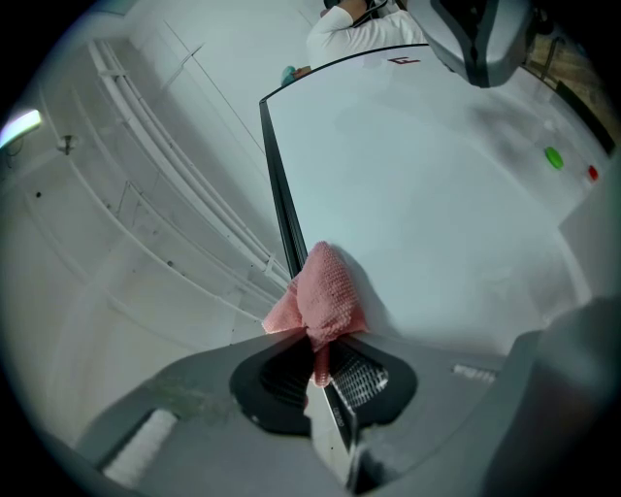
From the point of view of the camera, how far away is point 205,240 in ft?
5.804

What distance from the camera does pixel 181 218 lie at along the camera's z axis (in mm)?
1493

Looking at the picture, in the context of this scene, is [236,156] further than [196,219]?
No

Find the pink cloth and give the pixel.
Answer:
(324, 291)

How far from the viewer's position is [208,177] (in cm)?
138.8

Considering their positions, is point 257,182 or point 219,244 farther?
point 219,244

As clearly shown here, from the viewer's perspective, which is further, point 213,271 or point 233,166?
point 213,271

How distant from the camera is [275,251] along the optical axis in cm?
203.6

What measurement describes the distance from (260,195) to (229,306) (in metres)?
1.260

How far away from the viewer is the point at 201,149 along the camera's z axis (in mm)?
1165

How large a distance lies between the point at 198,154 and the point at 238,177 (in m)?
0.547

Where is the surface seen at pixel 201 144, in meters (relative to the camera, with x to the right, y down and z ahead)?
(-1.208, -1.172, 1.133)

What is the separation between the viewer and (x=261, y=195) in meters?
1.615

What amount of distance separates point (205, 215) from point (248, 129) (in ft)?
3.021

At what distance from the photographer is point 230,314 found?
181.4 cm

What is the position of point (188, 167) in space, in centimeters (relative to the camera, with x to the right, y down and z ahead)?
(-113.5, -77.7, 98.2)

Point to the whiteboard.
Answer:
(437, 194)

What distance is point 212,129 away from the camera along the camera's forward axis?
105.5cm

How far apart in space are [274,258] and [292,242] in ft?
5.838
